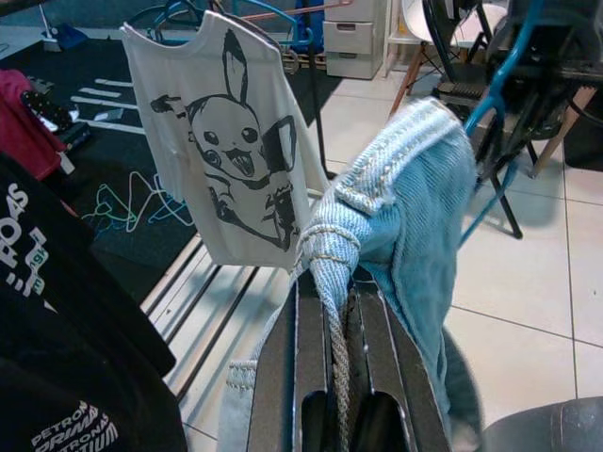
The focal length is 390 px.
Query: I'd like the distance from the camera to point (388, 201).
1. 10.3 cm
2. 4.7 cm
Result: 1. 10.3 cm
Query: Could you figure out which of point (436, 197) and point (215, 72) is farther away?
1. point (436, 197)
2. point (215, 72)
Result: 2. point (215, 72)
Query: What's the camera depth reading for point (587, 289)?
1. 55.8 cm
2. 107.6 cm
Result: 2. 107.6 cm
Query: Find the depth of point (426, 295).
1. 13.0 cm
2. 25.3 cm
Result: 1. 13.0 cm
